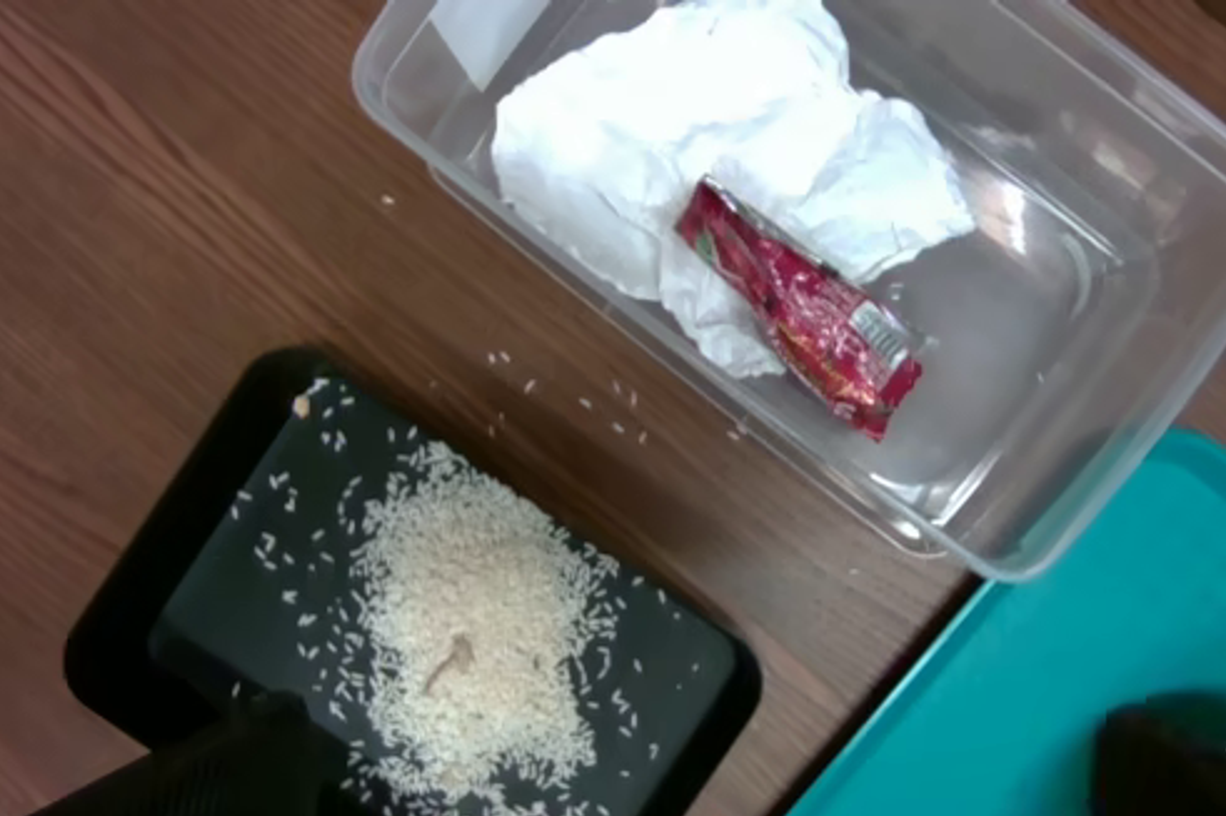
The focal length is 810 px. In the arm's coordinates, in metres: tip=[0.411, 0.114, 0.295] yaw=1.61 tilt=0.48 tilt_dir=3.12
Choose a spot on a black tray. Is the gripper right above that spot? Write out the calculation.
Black tray: at (188, 635)
Where the gripper would land: (691, 536)
Error right in the image ≈ -0.245 m
Error up in the image ≈ -0.050 m
Image right, in the arm's axes = (cos(yaw), sin(yaw)) = (cos(1.61), sin(1.61)) = (-0.039, 0.999)
Image up, in the arm's axes = (-sin(yaw), cos(yaw)) = (-0.999, -0.039)
Move = error right × image right + error up × image up = -0.245 × (-0.039, 0.999) + (-0.050) × (-0.999, -0.039) = (0.060, -0.243) m
Goal = tip + move = (0.411, 0.114) + (0.060, -0.243) = (0.471, -0.129) m
Length of the move = √(0.060² + (-0.243)²) = 0.250 m
Lined up (within 0.02 m)? 0.250 ≥ 0.02, so no
